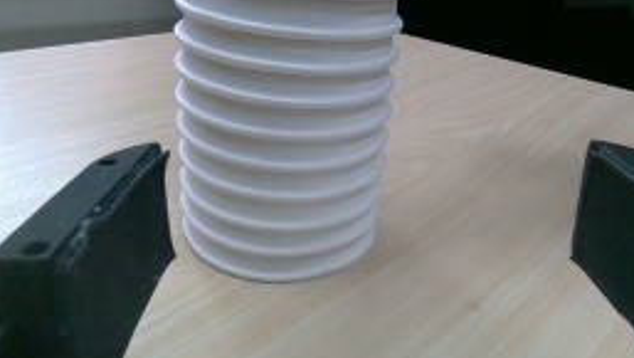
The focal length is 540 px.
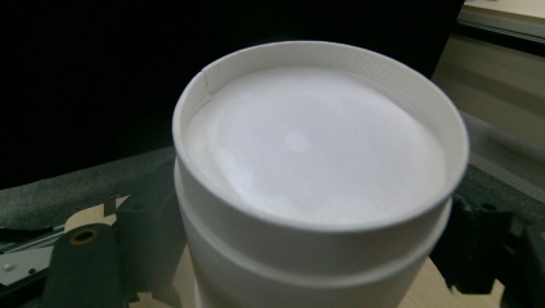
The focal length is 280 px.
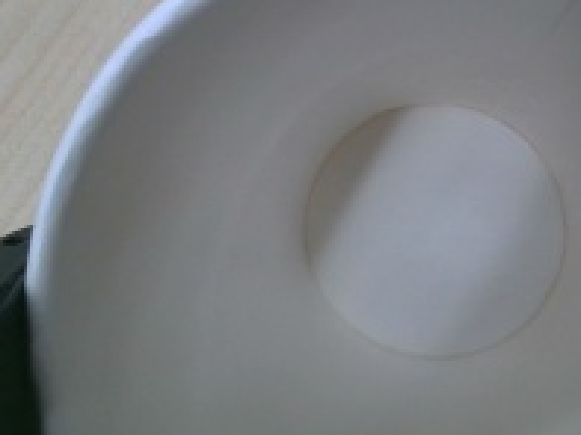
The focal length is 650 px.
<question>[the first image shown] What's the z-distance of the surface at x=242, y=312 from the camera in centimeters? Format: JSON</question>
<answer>{"answer_cm": 19.6}</answer>
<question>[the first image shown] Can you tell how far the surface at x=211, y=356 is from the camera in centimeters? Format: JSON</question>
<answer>{"answer_cm": 17.7}</answer>
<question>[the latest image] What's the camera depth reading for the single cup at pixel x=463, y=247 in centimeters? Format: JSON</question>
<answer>{"answer_cm": 12.6}</answer>
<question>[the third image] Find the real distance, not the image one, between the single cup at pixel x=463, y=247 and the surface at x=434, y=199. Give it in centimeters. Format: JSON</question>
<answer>{"answer_cm": 1.1}</answer>
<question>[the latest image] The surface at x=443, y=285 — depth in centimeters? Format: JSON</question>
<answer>{"answer_cm": 12.8}</answer>
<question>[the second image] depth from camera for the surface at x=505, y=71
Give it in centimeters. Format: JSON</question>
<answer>{"answer_cm": 125.7}</answer>
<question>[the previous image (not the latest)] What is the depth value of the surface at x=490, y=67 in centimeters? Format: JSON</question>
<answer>{"answer_cm": 130.2}</answer>
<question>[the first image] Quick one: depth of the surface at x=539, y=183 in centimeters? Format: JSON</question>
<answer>{"answer_cm": 30.9}</answer>
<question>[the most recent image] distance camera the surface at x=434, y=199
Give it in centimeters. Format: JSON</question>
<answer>{"answer_cm": 12.6}</answer>
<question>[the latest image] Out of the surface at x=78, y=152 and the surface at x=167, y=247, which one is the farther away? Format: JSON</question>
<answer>{"answer": "surface at x=167, y=247"}</answer>
